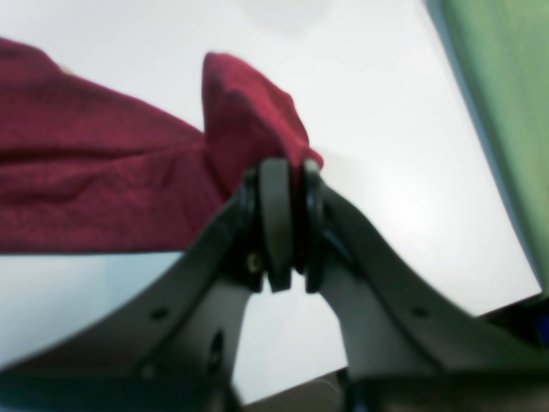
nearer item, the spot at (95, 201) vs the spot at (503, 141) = The spot at (95, 201)
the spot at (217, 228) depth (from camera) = 9 cm
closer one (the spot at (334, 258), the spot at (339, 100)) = The spot at (334, 258)
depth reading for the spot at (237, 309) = 9 cm
